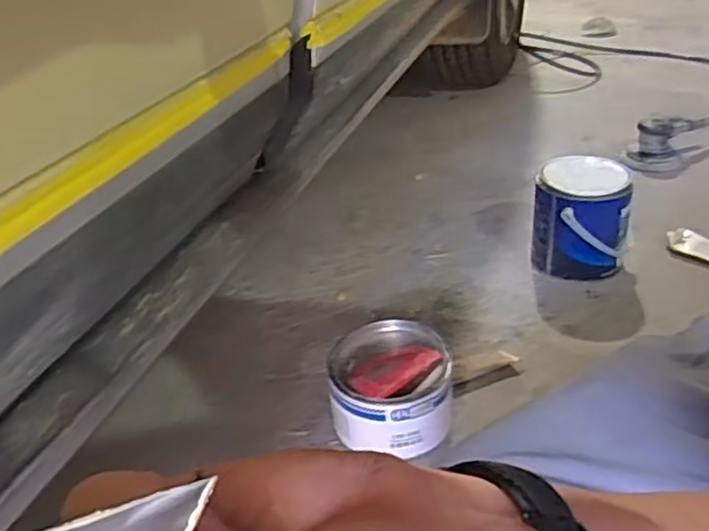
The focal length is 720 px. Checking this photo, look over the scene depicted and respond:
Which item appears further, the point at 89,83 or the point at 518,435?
the point at 518,435

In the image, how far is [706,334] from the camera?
522 millimetres

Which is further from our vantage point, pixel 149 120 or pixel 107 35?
pixel 149 120

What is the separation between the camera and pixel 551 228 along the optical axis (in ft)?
3.641

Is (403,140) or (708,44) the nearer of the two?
(403,140)

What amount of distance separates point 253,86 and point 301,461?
16.91 inches

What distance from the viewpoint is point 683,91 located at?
1.812 m

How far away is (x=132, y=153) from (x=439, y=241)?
0.893 meters

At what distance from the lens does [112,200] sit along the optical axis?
16.56 inches

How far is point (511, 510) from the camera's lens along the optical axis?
0.696ft

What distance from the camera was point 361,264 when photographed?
123.4cm

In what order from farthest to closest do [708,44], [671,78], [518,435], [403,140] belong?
[708,44] > [671,78] > [403,140] > [518,435]

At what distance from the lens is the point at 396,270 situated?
1209 mm

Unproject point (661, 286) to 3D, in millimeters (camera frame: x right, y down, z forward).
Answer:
(468, 32, 1095)

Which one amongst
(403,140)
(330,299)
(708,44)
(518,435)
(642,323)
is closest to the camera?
(518,435)

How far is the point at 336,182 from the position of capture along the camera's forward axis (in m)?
1.480

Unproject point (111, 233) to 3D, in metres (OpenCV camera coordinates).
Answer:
(-0.148, -0.019, 0.438)

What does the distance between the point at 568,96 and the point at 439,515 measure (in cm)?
183.5

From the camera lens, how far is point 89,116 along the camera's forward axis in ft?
1.288

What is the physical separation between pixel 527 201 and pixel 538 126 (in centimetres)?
42.1

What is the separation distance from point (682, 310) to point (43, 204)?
923mm

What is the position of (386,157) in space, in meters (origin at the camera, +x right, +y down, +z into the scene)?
(0.071, -0.241, 1.605)

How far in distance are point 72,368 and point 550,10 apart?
251.2 cm
